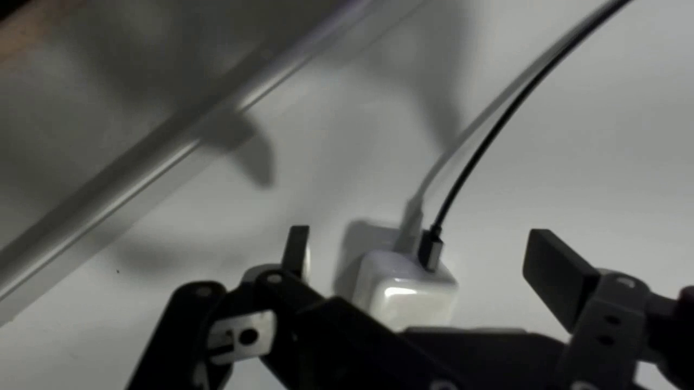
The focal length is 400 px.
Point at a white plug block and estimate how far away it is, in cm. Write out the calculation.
Position in the image: (405, 296)
Endpoints: (356, 281), (453, 306)
Span in pixels = √((453 - 356)² + (306 - 281)²) = 100 px
Real span ≈ 4.9 cm
Depth = focal length · real span / span in pixels = 400 · 4.9 / 100 = 19.6 cm
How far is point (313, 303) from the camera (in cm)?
9.8
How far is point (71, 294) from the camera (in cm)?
19.2
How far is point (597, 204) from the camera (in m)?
0.225
